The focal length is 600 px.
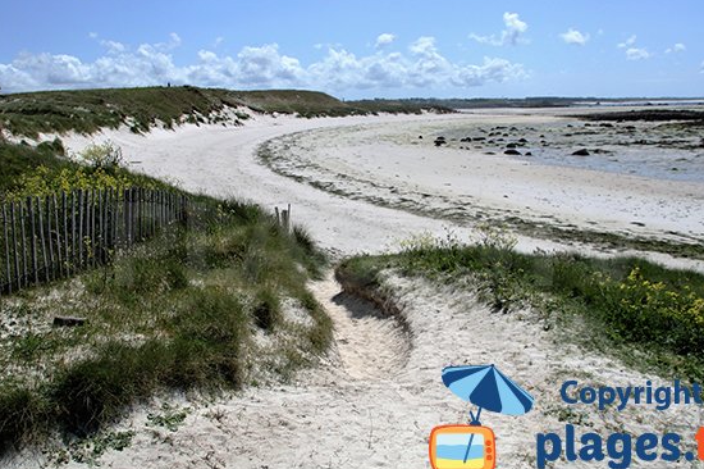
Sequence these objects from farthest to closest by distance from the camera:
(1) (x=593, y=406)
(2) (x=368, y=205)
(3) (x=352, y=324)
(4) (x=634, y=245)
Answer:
(2) (x=368, y=205) → (4) (x=634, y=245) → (3) (x=352, y=324) → (1) (x=593, y=406)

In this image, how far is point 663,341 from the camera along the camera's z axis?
774 centimetres

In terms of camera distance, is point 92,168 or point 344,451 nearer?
point 344,451

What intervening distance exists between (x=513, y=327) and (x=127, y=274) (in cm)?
557

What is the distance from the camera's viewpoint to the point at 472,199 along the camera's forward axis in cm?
2253

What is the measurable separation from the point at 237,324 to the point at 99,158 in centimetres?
1255

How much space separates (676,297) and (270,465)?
655 centimetres

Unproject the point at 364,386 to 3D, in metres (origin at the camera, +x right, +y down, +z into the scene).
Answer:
(0.15, 1.87, 7.44)

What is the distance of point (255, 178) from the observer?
2625cm

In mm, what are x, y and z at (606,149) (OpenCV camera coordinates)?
(18656, -6253, 43907)

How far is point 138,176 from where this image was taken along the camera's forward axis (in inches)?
681

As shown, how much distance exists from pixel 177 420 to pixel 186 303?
2184 millimetres

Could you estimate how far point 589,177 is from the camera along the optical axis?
28841mm

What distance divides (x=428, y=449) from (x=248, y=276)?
4.70m

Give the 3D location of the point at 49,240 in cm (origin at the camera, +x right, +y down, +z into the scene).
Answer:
(-424, 8, 842)

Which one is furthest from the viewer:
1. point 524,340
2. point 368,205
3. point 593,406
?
point 368,205

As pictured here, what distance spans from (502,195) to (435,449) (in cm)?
1887

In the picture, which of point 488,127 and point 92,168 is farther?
point 488,127

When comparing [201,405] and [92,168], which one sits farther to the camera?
[92,168]

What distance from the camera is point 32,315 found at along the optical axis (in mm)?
7413

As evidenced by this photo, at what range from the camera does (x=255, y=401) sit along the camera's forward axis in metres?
6.68

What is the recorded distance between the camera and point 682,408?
20.8 ft

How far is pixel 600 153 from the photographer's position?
41047 millimetres
